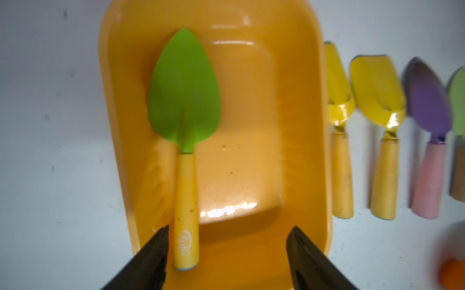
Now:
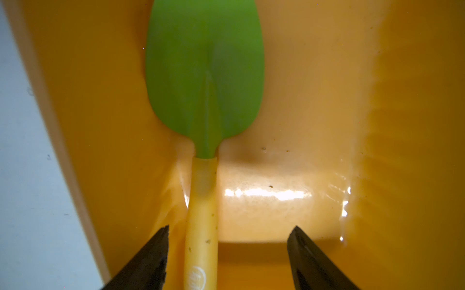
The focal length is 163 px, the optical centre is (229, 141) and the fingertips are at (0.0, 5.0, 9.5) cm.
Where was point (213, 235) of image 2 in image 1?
[194, 207]
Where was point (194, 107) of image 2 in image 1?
[177, 119]
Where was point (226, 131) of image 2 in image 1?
[199, 136]
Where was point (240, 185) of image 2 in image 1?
[211, 173]
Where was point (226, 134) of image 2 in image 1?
[199, 138]
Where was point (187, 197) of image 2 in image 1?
[172, 186]
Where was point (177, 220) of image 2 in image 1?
[166, 206]
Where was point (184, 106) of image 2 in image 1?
[170, 119]
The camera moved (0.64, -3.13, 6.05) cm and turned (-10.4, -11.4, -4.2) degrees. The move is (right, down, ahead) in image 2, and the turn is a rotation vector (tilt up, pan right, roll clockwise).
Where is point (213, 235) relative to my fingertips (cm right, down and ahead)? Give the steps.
Same point in image 1: (194, 207)
Lens distortion: small
Corrected for the turn = (194, 207) rotated by (10.4, 11.4, 4.2) degrees = (225, 172)
Disparity in y = 172 - 235 = -63 px
Pixels from centre = 172 - 141 = 31 px
Depth = (focal length * move down - pixels from centre * move ahead) / disparity = (163 * (-3.13) - 31 * 6.05) / (-63) = (-510.19 - 187.55) / (-63) = -697.74 / (-63) = 11.1 cm
Right of the camera ≈ -1.1 cm
Down from the camera ≈ 6.0 cm
From the fingertips = (right, down, depth) - fingertips = (-1.1, 6.0, 11.1) - (0.0, 5.0, 9.5) = (-1.1, 1.0, 1.6) cm
Between the fingers? maybe
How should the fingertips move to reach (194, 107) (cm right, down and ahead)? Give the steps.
Same point in image 1: (177, 119)
Lens distortion: small
Corrected for the turn = (177, 119) rotated by (10.4, 11.4, 4.2) degrees = (212, 87)
Disparity in y = 87 - 107 = -20 px
Pixels from centre = 87 - 141 = -54 px
Depth = (focal length * move down - pixels from centre * move ahead) / disparity = (163 * (-3.13) - (-54) * 6.05) / (-20) = (-510.19 - (-326.7)) / (-20) = -183.49 / (-20) = 9.2 cm
Right of the camera = (x - centre x) * depth / focal length = (194 - 229) * 9.2 / 163 = -2.0 cm
Down from the camera = (y - centre y) * depth / focal length = (107 - 141) * 9.2 / 163 = -1.9 cm
From the fingertips = (right, down, depth) - fingertips = (-2.0, -1.9, 9.2) - (0.0, 5.0, 9.5) = (-2.0, -6.9, -0.3) cm
Between the fingers? no
